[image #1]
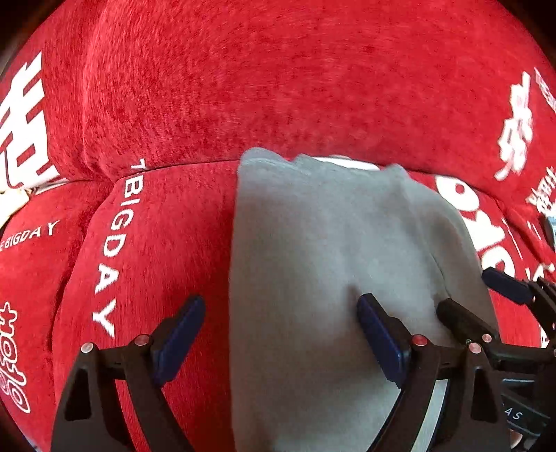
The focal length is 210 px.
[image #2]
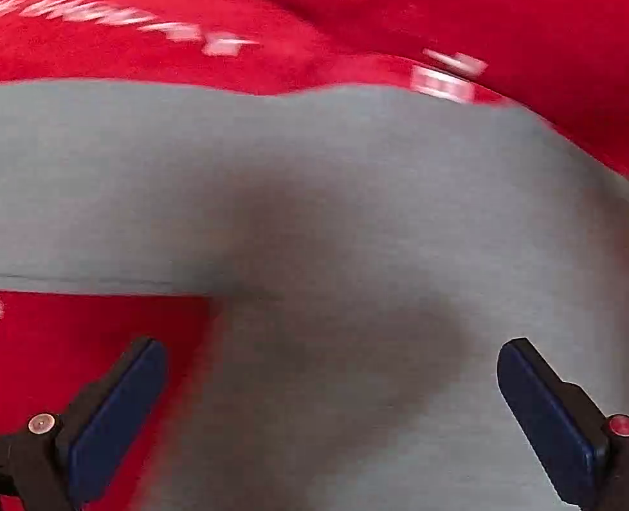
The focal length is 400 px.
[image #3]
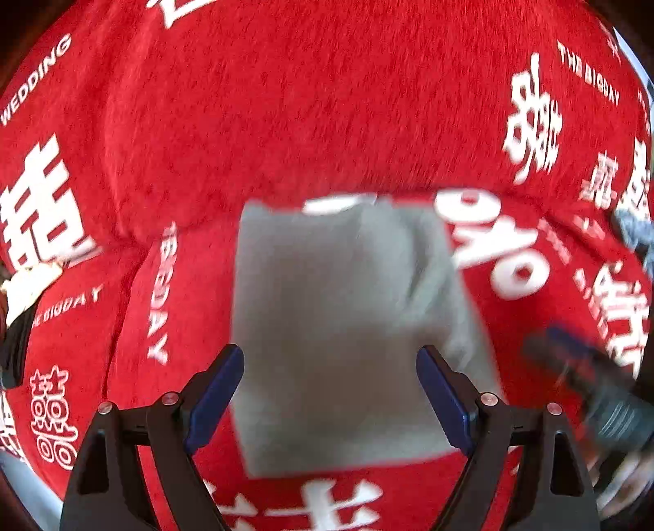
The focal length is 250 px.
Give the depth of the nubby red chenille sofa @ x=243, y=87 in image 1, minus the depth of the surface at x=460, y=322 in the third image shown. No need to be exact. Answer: -6 centimetres
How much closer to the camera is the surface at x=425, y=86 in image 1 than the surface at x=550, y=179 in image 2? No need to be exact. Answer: 12 centimetres
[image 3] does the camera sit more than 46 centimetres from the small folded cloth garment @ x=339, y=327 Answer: no
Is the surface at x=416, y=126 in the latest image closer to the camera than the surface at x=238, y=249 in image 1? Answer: no
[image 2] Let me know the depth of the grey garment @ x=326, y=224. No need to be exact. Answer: 19 centimetres
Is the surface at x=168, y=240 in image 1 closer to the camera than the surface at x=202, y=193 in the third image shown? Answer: yes
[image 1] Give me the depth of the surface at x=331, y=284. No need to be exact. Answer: 12 centimetres
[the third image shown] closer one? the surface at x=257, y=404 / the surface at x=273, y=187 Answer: the surface at x=257, y=404
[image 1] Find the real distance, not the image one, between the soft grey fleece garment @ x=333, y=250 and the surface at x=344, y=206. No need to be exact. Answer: 4 centimetres
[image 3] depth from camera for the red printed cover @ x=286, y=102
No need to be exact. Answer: 21 centimetres
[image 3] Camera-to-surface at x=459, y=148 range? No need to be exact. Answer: 26 centimetres
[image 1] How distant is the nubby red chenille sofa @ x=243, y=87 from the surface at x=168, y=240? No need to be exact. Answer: 15 centimetres
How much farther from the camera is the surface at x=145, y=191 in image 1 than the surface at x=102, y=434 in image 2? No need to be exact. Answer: 14 centimetres
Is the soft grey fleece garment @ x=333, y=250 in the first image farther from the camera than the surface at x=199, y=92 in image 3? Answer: no
